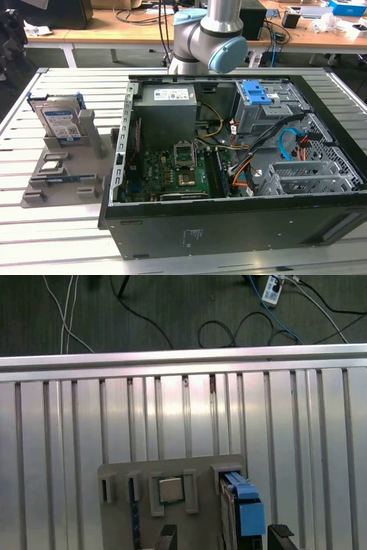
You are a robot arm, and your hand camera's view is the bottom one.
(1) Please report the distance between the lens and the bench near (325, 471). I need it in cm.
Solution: Looks like 38.5 centimetres.
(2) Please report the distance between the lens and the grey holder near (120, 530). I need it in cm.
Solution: Looks like 35.8 centimetres.
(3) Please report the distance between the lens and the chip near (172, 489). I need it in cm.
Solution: Looks like 35.5 centimetres.
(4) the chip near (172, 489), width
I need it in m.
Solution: Something like 0.032 metres.
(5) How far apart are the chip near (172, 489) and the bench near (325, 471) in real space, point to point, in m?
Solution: Estimated: 0.228 metres.
